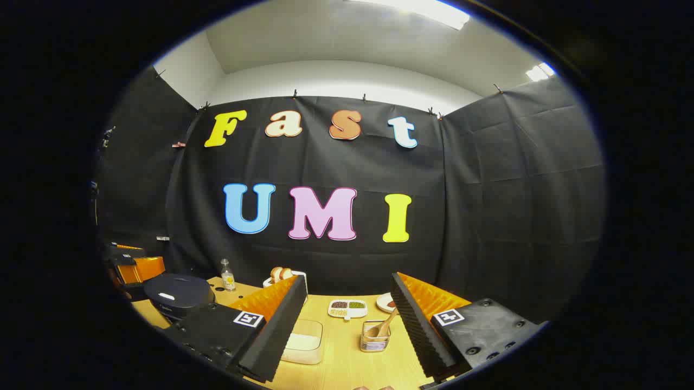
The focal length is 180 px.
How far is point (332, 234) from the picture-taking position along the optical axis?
2.953 feet

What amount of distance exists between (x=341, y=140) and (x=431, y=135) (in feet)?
2.47

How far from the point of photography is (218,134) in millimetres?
755

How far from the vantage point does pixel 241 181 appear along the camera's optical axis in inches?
32.39

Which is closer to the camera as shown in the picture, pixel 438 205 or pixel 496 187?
pixel 496 187

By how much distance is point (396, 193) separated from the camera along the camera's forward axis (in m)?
1.02

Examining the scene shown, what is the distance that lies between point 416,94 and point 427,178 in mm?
1082

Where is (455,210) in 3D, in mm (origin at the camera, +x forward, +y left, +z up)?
(994, -702, -87)

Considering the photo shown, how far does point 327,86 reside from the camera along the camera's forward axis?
1087mm

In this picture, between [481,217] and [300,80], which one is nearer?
[481,217]

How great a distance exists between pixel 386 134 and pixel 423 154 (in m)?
0.31

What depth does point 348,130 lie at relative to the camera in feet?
3.36

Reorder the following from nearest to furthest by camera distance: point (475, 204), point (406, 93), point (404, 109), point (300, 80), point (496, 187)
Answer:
point (496, 187) < point (475, 204) < point (300, 80) < point (404, 109) < point (406, 93)

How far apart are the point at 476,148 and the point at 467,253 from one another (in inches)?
31.68

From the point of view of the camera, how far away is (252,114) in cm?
83.9

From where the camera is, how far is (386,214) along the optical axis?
982mm

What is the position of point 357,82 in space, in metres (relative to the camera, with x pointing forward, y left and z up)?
(1.196, -0.078, 1.166)

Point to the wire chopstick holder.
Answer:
(374, 336)

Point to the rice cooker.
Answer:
(179, 292)
